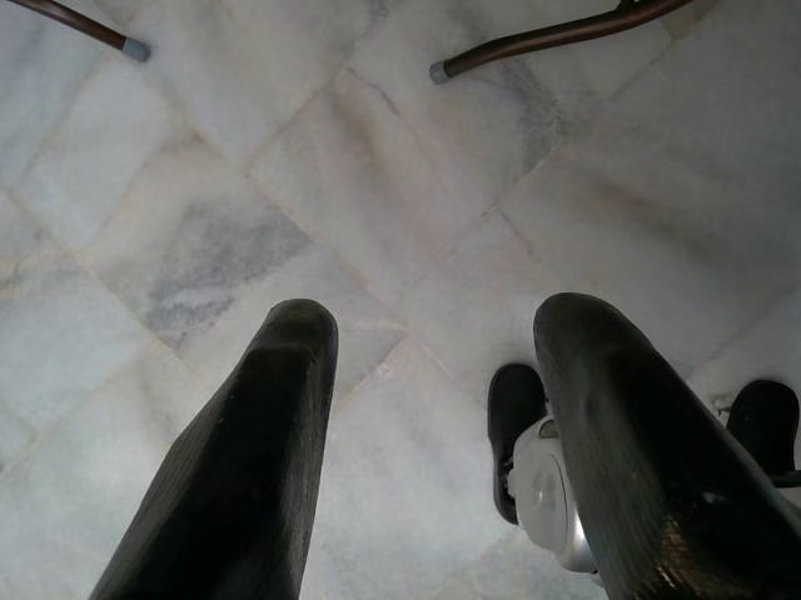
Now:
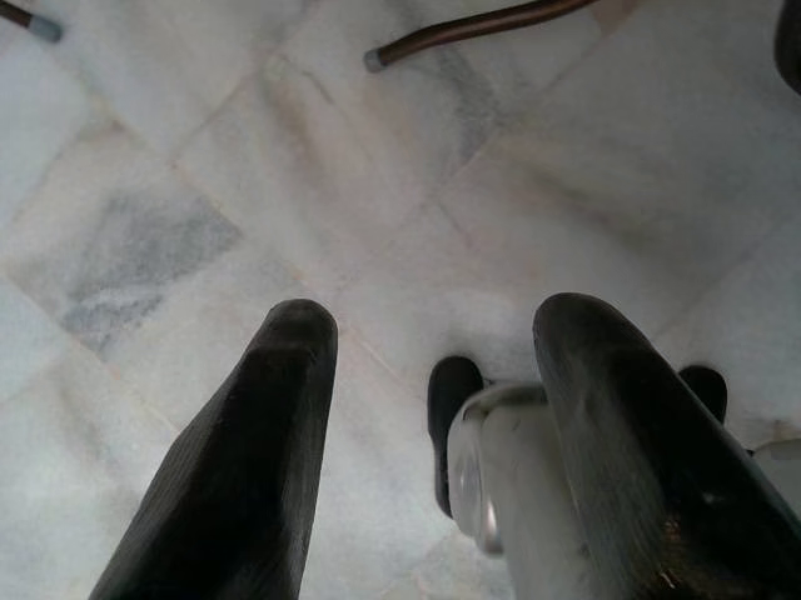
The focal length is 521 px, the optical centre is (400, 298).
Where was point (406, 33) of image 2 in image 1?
[471, 45]
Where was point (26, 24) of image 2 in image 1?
[121, 46]
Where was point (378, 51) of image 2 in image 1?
[444, 64]
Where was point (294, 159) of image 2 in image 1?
[361, 168]
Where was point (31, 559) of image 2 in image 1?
[114, 537]
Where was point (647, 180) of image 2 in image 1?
[715, 189]
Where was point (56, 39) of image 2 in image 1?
[145, 58]
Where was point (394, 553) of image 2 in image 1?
[450, 553]
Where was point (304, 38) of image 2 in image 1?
[372, 51]
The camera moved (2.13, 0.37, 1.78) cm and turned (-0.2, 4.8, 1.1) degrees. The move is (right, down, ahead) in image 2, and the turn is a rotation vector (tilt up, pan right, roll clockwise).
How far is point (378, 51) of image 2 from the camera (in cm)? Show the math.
Match in image 1: (444, 64)
Lens distortion: small
Without the rotation = (444, 64) rotated by (0.2, -4.8, -1.1) degrees = (396, 62)
Parallax in x = 396 - 378 = 18 px
Pixels from centre = 396 - 400 = -4 px
Depth = (focal length × move right - pixels from centre × move ahead) / parallax = (521 × 2.13 - (-4) × 1.78) / 18 = (1109.73 - (-7.12)) / 18 = 1116.85 / 18 = 62.0 cm
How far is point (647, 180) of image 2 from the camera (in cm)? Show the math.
Match in image 1: (715, 189)
Lens distortion: small
Without the rotation = (715, 189) rotated by (0.2, -4.8, -1.1) degrees = (656, 187)
Parallax in x = 656 - 647 = 9 px, too small to triangulate
Depth ≈ 64.0 cm
